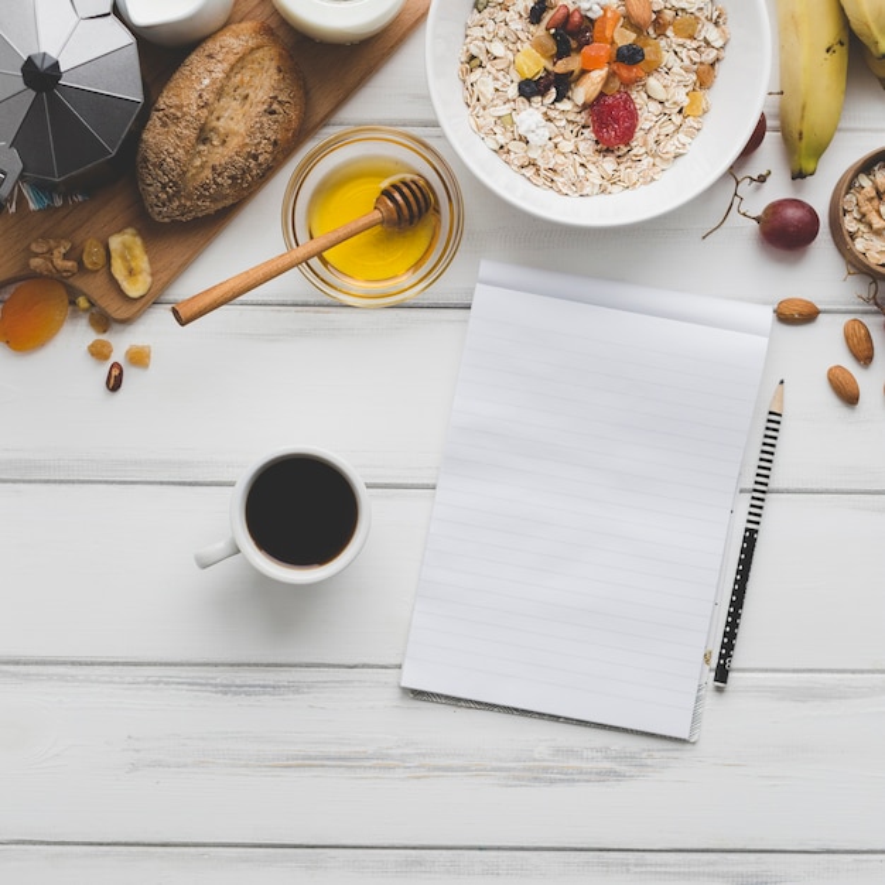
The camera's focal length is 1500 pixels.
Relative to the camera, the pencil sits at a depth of 29.3 inches.
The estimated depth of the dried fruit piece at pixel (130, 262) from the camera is 28.5 inches.
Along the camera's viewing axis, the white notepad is 29.2 inches out.
